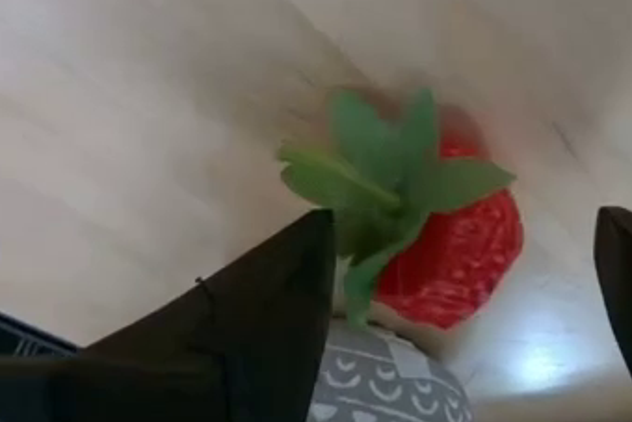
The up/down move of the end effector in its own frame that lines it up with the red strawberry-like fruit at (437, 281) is 1 cm down.
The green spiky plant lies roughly 2 cm from the fingertips.
